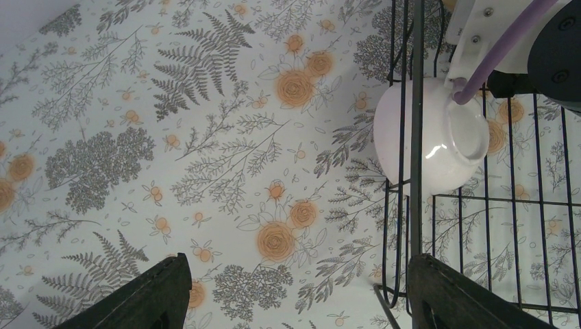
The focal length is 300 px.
* **left or right from the gripper to the white bowl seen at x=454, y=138:** Right
* **the white bowl forward distance from tips along the gripper's pointing direction:** 0.142 metres
